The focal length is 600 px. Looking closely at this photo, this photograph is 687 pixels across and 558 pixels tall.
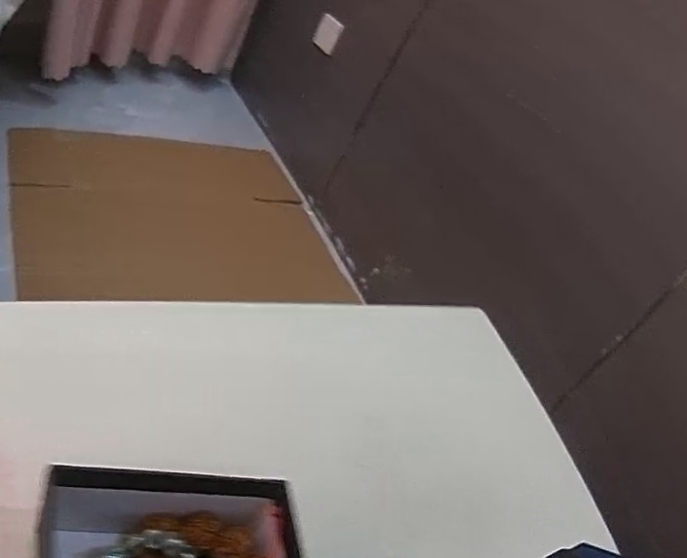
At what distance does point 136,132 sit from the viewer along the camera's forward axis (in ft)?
4.628

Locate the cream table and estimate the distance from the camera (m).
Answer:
[248, 383], 0.360 m

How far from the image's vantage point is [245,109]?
176.6 centimetres

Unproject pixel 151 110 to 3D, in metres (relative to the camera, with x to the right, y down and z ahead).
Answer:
(-0.490, -0.474, 1.529)

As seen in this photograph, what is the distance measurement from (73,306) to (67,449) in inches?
4.05

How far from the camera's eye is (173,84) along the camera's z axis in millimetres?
1701

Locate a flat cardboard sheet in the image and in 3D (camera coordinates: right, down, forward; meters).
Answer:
(161, 227), at (-0.361, -0.111, 1.173)

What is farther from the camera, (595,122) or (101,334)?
(595,122)

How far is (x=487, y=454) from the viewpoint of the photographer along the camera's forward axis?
1.376 ft

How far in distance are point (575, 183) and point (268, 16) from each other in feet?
3.806

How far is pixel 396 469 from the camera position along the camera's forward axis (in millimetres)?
366

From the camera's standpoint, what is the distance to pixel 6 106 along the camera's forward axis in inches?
50.02

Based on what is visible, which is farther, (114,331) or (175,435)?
(114,331)

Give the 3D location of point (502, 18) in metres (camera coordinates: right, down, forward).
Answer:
(0.308, -0.482, 1.005)

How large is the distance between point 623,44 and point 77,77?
1.356 m

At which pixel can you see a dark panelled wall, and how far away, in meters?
(590,130), 0.866 meters

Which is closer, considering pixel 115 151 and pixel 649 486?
pixel 649 486

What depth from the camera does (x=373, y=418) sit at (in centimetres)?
38.9

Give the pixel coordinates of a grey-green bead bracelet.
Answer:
(122, 553)

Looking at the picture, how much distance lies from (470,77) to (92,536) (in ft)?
3.399

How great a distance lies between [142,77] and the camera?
165.2cm
